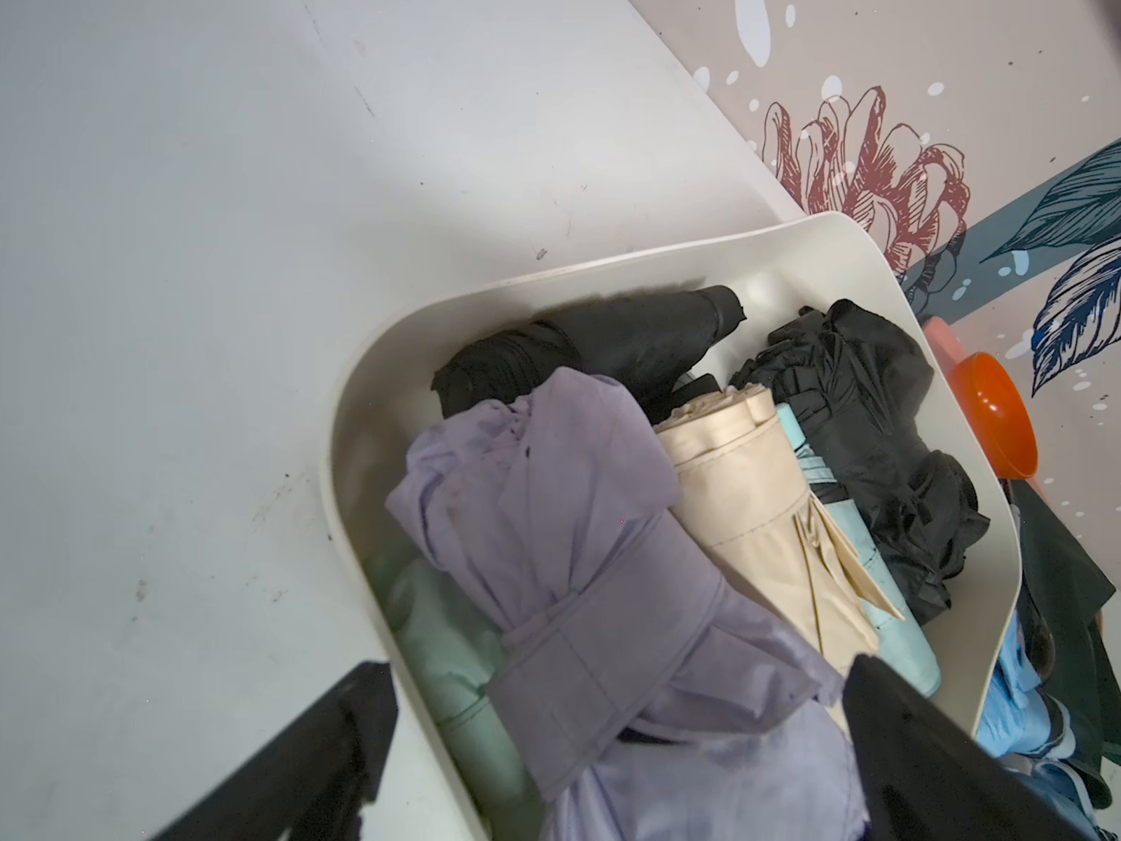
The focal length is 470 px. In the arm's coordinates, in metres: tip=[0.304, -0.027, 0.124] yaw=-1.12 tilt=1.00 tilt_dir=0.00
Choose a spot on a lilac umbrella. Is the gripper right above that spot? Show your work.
Lilac umbrella: at (590, 582)
Going straight down, the gripper lands at: (564, 669)
Error right in the image ~ 0.004 m
Error up in the image ~ 0.019 m
Image right, in the arm's axes = (cos(yaw), sin(yaw)) = (cos(-1.12), sin(-1.12)) = (0.436, -0.900)
Image up, in the arm's axes = (-sin(yaw), cos(yaw)) = (0.900, 0.436)
Move = error right * image right + error up * image up = 0.004 * (0.436, -0.900) + 0.019 * (0.900, 0.436) = (0.019, 0.005) m
Target = tip + move = (0.304, -0.027) + (0.019, 0.005) = (0.323, -0.022) m
Length of the move = sqrt(0.019**2 + 0.005**2) = 0.01965 m
Lined up (within 0.02 m)? 0.01965 < 0.02, so yes
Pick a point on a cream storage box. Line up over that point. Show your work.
Cream storage box: at (365, 378)
Going straight down, the gripper lands at: (564, 669)
Error right in the image ~ -0.053 m
Error up in the image ~ 0.068 m
Image right, in the arm's axes = (cos(yaw), sin(yaw)) = (cos(-1.12), sin(-1.12)) = (0.436, -0.900)
Image up, in the arm's axes = (-sin(yaw), cos(yaw)) = (0.900, 0.436)
Move = error right * image right + error up * image up = -0.053 * (0.436, -0.900) + 0.068 * (0.900, 0.436) = (0.038, 0.077) m
Target = tip + move = (0.304, -0.027) + (0.038, 0.077) = (0.342, 0.050) m
Length of the move = sqrt(0.038**2 + 0.077**2) = 0.086 m
Lined up before moving (within 0.02 m)? 0.086 >= 0.02, so no
